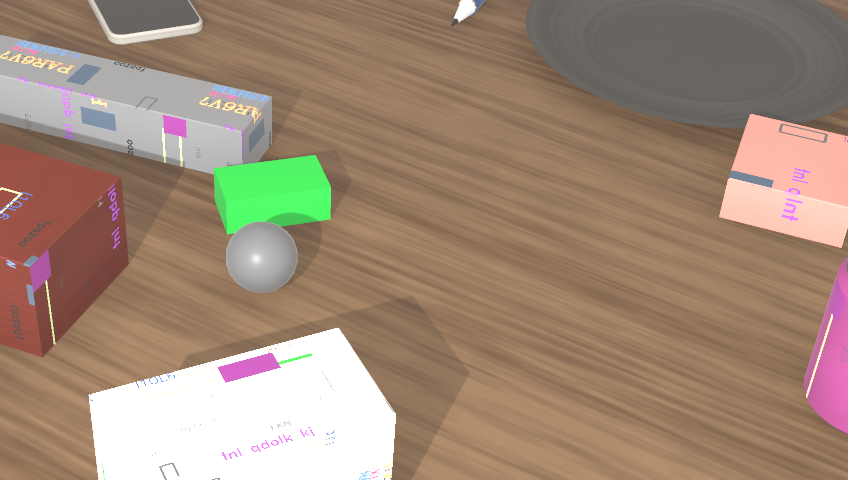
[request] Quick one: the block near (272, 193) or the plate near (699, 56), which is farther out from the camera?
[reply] plate
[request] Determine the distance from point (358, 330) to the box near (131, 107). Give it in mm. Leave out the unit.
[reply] 219
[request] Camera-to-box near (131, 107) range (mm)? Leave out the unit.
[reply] 840
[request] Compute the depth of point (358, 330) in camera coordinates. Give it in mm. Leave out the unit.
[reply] 742
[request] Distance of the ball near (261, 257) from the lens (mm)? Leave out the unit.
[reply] 736
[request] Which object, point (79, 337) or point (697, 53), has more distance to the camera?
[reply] point (697, 53)
